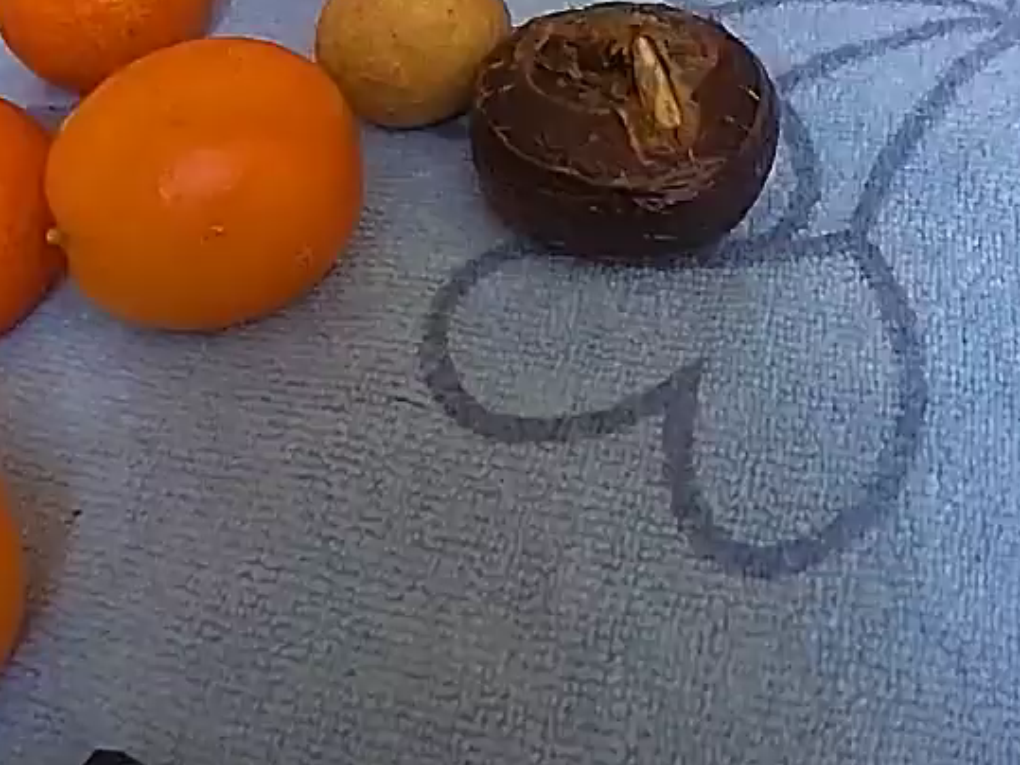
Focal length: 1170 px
Any idea how wide the dark brown round fruit located at (617, 129) is? -> 3.8 cm
